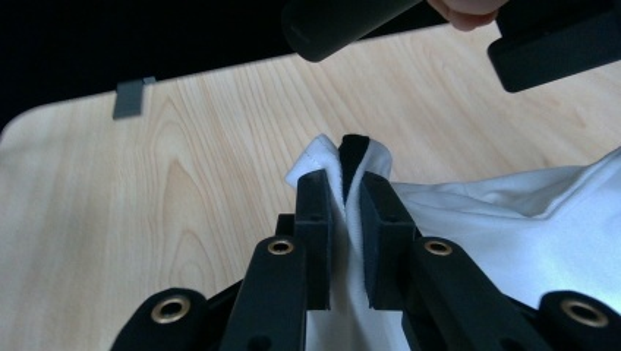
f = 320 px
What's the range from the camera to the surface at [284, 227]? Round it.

The surface at [284, 227] sits about 9cm away.

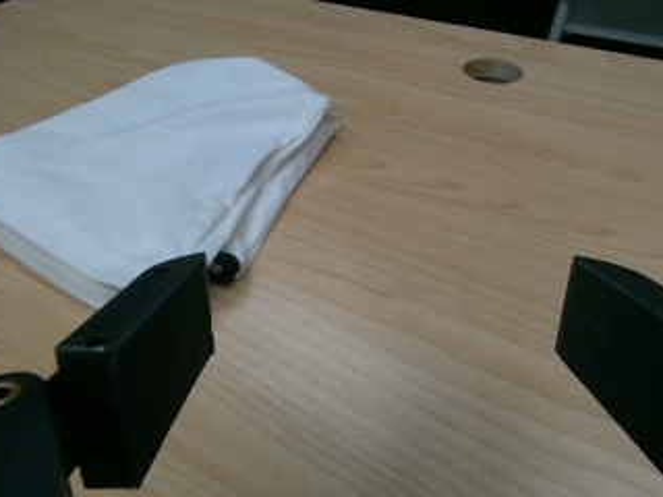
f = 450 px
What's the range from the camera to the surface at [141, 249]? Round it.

The surface at [141, 249] sits about 22cm away.

